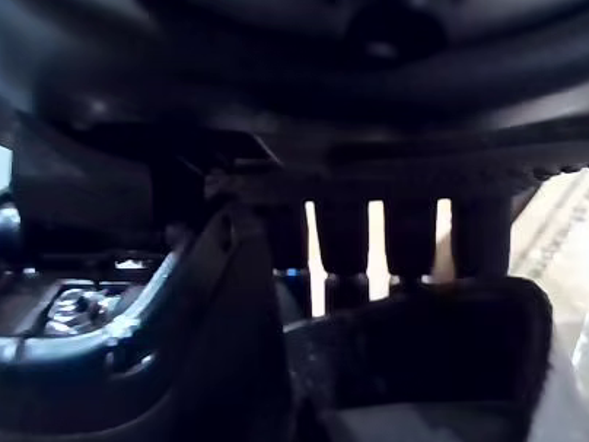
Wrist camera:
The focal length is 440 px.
the point at (496, 193) further than 43 millimeters from cam
Answer yes or no.
yes
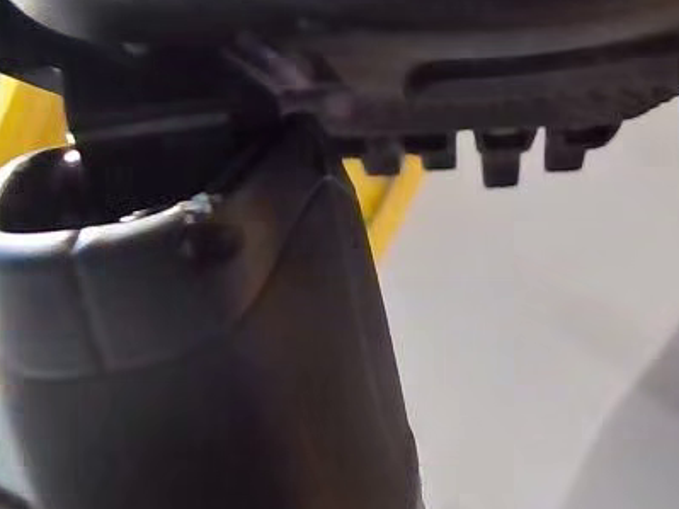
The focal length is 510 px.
the point at (75, 399) further than 160 millimeters from cam
Answer yes or no.
no
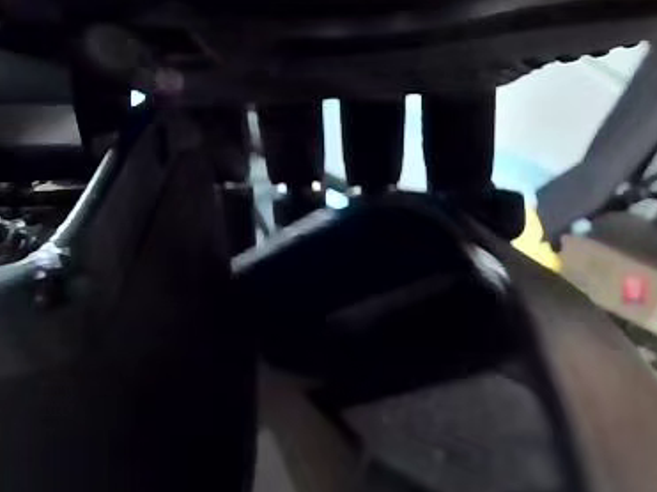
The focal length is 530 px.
the point at (130, 255) further than 100 millimeters from cam
Answer yes or no.
no
